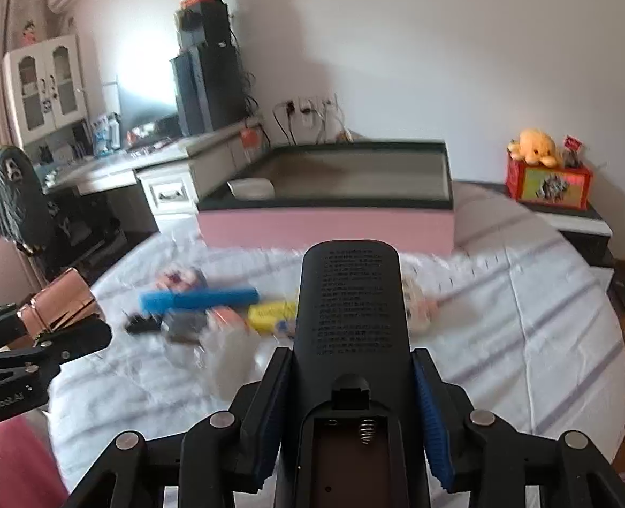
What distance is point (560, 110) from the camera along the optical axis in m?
0.953

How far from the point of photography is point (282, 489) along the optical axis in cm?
7.4

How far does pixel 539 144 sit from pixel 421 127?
488mm

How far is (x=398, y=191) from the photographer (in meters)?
0.432

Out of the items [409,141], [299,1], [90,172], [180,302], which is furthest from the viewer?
[90,172]

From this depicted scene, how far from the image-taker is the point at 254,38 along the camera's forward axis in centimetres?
125.5

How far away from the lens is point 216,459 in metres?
0.061

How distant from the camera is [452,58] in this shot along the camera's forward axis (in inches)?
40.82

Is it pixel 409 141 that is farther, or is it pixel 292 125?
pixel 292 125

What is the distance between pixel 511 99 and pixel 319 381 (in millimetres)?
1373

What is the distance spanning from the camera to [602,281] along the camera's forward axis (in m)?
0.861

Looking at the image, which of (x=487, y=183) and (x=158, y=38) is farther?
(x=158, y=38)

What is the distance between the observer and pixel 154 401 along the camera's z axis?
0.195m

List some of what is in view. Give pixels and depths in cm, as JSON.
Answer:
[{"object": "black remote", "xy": [350, 390], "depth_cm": 9.3}, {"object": "bed", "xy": [543, 315], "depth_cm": 19.9}]

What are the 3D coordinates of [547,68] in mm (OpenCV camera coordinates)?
(885, -757, 893)

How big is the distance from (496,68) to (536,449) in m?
1.375

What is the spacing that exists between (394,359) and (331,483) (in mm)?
47

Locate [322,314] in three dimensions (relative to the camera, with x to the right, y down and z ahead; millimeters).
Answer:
(4, 22, 121)
